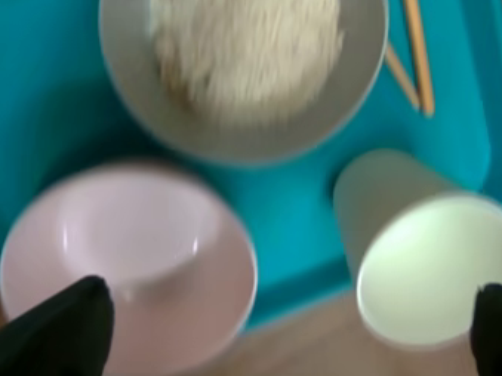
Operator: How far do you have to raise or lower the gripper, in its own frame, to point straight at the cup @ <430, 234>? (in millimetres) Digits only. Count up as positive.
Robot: -56
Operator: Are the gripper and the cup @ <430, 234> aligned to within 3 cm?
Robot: no
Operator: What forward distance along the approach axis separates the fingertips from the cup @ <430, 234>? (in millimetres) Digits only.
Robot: 93
